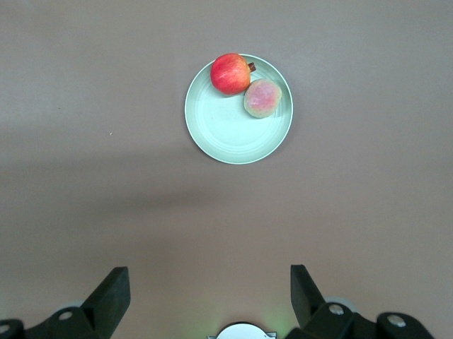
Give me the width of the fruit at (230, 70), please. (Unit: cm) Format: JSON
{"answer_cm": 7.7}
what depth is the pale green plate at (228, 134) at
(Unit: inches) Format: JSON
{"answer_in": 23.5}
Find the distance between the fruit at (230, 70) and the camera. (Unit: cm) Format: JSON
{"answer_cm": 50.6}
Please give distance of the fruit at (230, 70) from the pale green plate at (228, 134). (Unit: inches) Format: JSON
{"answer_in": 5.5}
